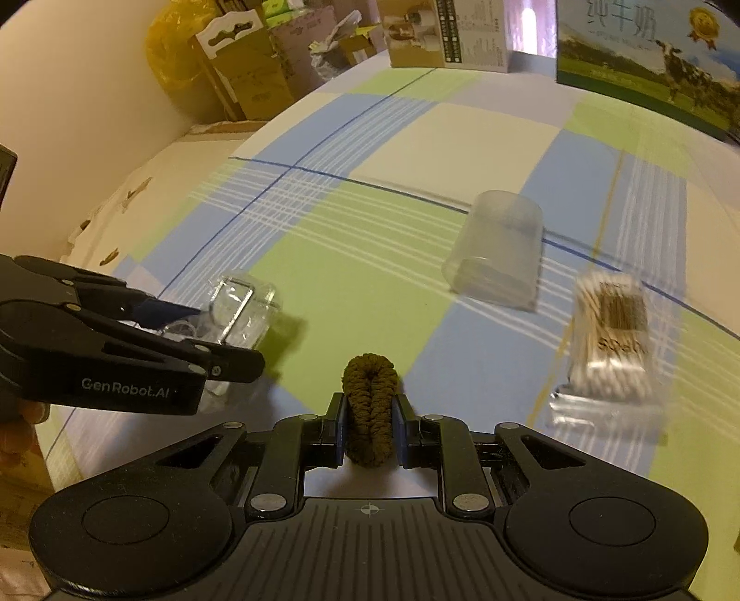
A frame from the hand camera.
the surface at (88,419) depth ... 21.0 centimetres
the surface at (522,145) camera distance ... 27.0 centimetres
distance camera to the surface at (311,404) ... 18.4 centimetres
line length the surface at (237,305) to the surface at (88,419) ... 18.8 centimetres
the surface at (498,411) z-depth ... 16.1 centimetres
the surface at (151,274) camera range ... 28.4 centimetres
